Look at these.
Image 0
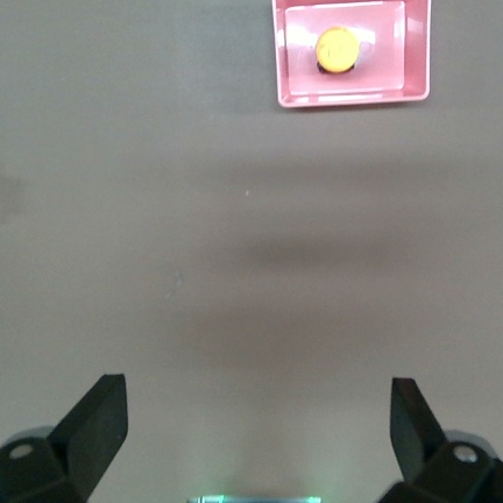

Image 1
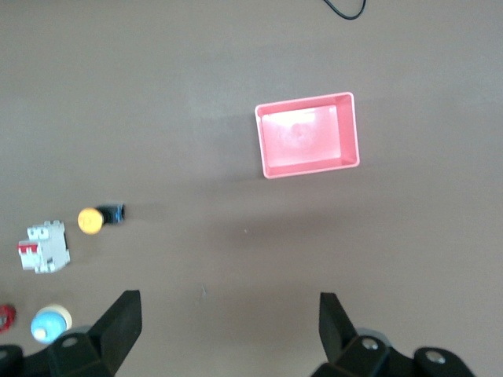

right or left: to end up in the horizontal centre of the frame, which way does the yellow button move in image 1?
Right.
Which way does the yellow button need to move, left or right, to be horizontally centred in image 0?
Left.
